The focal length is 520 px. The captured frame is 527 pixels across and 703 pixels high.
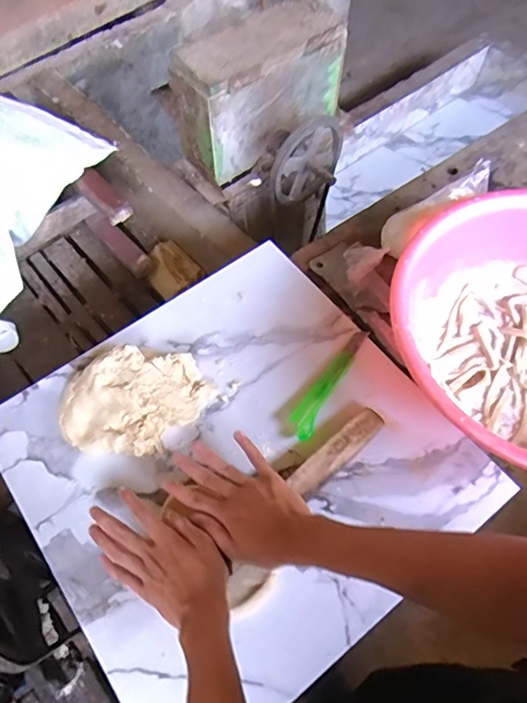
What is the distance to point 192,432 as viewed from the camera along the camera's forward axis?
67.3cm

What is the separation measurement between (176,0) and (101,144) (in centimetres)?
81.5

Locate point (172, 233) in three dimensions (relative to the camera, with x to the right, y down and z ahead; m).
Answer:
(-0.219, -0.285, 1.255)

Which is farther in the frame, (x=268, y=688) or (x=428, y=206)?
(x=428, y=206)

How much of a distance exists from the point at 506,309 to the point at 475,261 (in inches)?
3.34

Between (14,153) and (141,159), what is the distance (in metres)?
0.302

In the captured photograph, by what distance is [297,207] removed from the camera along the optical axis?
4.239 feet

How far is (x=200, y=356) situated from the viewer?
28.75 inches

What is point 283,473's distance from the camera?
653mm

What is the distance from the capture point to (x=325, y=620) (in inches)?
22.28

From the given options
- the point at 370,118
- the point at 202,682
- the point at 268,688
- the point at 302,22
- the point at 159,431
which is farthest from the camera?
the point at 370,118

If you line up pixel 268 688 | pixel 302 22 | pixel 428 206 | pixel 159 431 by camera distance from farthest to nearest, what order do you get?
pixel 302 22, pixel 428 206, pixel 159 431, pixel 268 688

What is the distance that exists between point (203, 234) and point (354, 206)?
1.081 metres

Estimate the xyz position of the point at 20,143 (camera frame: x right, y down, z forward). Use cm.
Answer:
(-49.2, -42.0, 105.0)

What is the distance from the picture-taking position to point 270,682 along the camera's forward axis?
53.8 cm

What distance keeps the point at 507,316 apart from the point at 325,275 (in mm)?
274

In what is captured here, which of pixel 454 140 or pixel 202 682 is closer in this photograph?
pixel 202 682

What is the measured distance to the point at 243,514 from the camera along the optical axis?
0.566 meters

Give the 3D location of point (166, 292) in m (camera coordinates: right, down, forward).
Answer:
(-0.232, -0.142, 1.243)

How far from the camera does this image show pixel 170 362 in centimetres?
69.1

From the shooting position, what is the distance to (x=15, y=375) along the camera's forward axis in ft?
3.758

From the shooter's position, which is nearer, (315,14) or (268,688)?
(268,688)

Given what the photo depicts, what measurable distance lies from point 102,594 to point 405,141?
85.69 inches
